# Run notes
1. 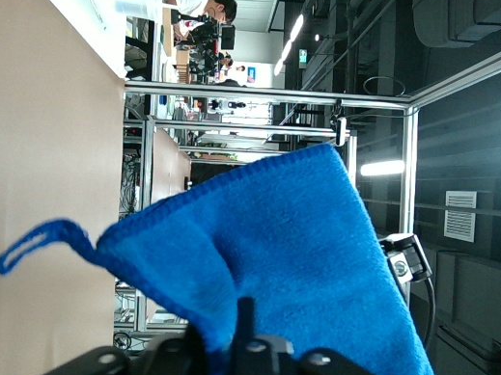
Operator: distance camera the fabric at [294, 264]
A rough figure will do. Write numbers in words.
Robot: Fifteen centimetres
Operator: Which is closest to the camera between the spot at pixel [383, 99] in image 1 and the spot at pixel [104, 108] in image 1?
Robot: The spot at pixel [104, 108] in image 1
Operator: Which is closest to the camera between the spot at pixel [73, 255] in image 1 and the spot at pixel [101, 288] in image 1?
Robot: The spot at pixel [73, 255] in image 1
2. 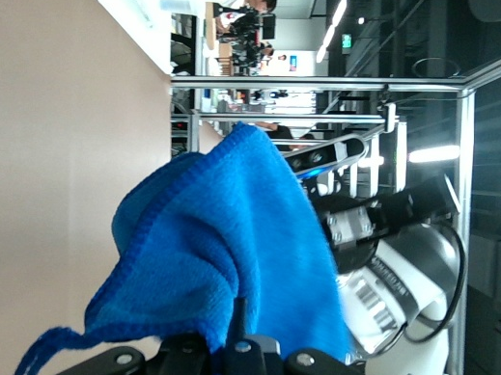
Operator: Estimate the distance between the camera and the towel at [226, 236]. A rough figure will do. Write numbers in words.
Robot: Seventeen centimetres
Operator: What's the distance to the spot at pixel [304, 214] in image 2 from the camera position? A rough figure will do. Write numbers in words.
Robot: Twenty centimetres
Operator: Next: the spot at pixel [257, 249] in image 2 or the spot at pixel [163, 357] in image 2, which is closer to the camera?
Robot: The spot at pixel [163, 357] in image 2
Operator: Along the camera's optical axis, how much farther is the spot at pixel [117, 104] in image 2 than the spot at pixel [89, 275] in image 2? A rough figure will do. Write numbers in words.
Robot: Sixteen centimetres
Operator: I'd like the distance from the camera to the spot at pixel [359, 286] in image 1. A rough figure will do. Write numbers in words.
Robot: Sixteen centimetres
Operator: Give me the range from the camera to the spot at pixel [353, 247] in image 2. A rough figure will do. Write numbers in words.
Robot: Thirty-four centimetres
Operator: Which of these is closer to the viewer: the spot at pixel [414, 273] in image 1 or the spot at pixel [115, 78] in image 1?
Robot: The spot at pixel [414, 273] in image 1
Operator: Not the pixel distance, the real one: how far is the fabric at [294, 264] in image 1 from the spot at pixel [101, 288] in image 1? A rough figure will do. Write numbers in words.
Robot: One hundred thirty centimetres
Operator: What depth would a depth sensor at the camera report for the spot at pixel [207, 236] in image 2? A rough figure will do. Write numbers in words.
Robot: Seventeen centimetres
